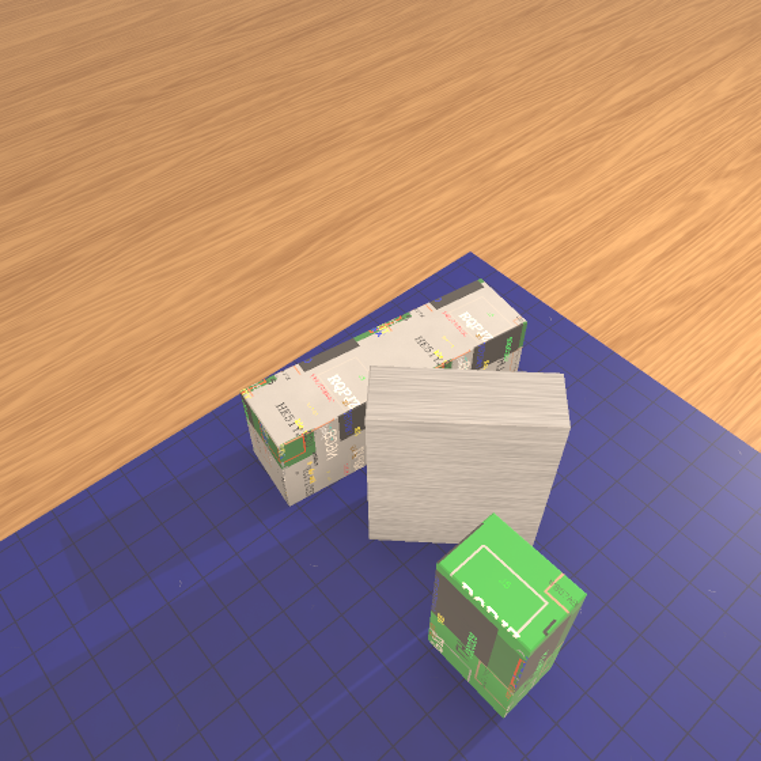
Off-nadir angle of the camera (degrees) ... 40
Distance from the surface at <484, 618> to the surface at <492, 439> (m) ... 0.092
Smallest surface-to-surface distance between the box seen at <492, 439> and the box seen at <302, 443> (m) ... 0.021
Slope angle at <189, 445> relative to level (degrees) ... 0
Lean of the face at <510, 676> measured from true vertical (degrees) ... 0
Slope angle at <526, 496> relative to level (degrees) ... 90
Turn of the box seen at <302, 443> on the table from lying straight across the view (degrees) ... 33
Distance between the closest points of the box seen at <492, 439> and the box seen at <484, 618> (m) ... 0.035
